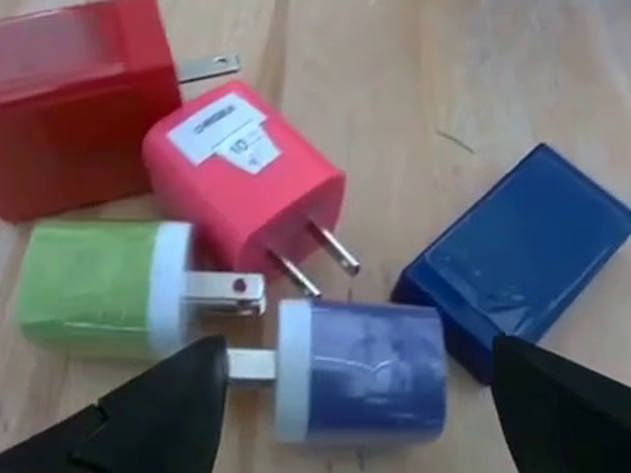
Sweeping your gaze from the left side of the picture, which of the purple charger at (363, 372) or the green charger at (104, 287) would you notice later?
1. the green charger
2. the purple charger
2
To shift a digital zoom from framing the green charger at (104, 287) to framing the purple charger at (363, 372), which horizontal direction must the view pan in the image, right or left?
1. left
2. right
2
